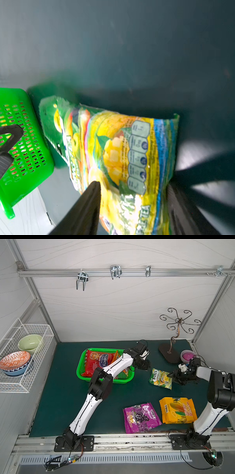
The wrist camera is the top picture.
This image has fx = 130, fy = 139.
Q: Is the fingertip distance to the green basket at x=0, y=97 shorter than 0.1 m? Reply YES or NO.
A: NO
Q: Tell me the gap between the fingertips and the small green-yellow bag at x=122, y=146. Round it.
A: That's about 0.04 m.
